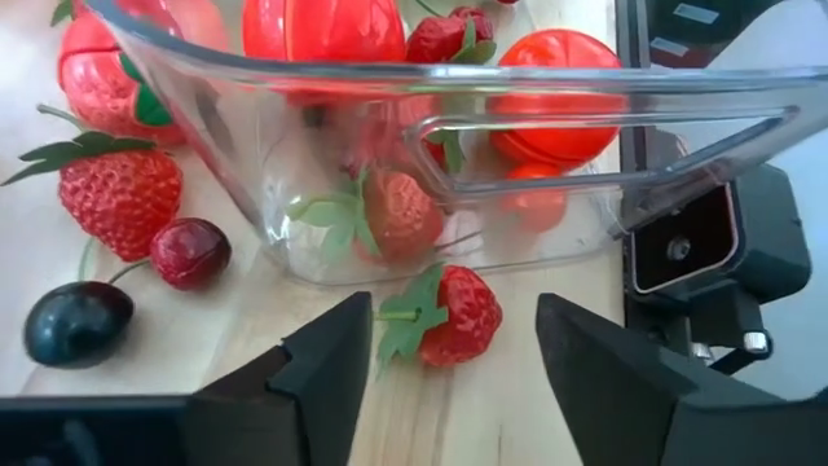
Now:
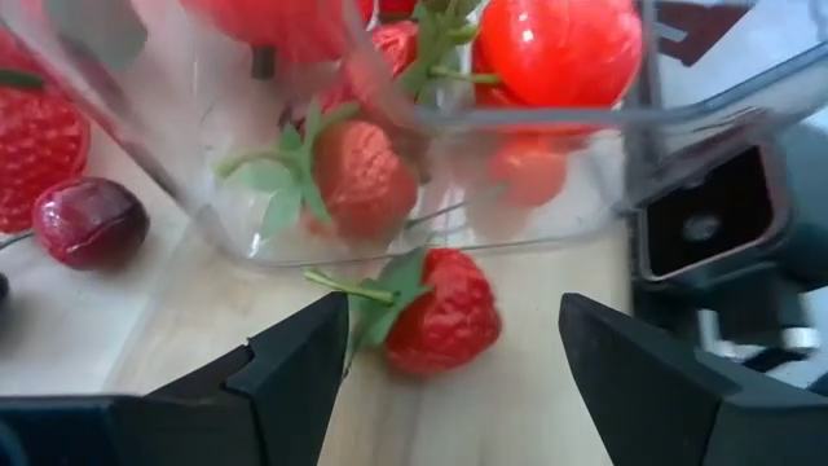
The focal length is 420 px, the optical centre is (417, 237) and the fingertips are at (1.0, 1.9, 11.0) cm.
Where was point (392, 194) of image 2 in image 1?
[425, 227]
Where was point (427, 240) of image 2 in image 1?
[452, 260]
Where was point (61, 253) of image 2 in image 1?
[173, 278]
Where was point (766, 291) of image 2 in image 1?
[731, 303]
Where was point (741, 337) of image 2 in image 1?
[713, 340]
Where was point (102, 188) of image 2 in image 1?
[199, 226]
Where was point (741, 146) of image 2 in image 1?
[712, 185]
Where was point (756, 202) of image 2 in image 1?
[720, 231]
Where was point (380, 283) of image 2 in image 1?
[405, 297]
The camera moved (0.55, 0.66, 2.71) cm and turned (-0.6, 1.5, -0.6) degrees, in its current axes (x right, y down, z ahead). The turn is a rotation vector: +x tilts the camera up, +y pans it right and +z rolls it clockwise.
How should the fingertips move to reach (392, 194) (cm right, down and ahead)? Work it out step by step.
Same point in image 1: (425, 227)
Lens distortion: small
With the camera's turn undone = (425, 227) rotated by (0.6, -1.5, 0.6) degrees = (414, 223)
Parallax in y = 223 - 194 = 29 px
Pixels from centre = 223 - 237 = -14 px
Depth = (focal length · move down - pixels from centre · move ahead) / parallax = (420 · 0.66 - (-14) · 2.71) / 29 = (277.2 - (-37.94)) / 29 = 315.14 / 29 = 10.9 cm
Right of the camera = (x - centre x) · depth / focal length = (392 - 417) · 10.9 / 420 = -0.6 cm
Down from the camera = (y - centre y) · depth / focal length = (194 - 237) · 10.9 / 420 = -1.1 cm
Offset = (right, down, depth) - fingertips = (-0.6, -1.1, 10.9) - (1.0, 1.9, 11.0) = (-1.6, -3.0, -0.1) cm
Between the fingers? no
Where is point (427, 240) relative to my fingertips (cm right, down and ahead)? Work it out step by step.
Same point in image 1: (452, 260)
Lens distortion: small
With the camera's turn undone = (452, 260) rotated by (0.6, -1.5, 0.6) degrees = (441, 256)
Parallax in y = 256 - 240 = 16 px
Pixels from centre = 256 - 237 = 19 px
Depth = (focal length · move down - pixels from centre · move ahead) / parallax = (420 · 0.66 - 19 · 2.71) / 16 = (277.2 - 51.49) / 16 = 225.71 / 16 = 14.1 cm
Right of the camera = (x - centre x) · depth / focal length = (427 - 417) · 14.1 / 420 = 0.3 cm
Down from the camera = (y - centre y) · depth / focal length = (240 - 237) · 14.1 / 420 = 0.1 cm
Offset = (right, down, depth) - fingertips = (0.3, 0.1, 14.1) - (1.0, 1.9, 11.0) = (-0.7, -1.8, 3.1) cm
Between the fingers? no
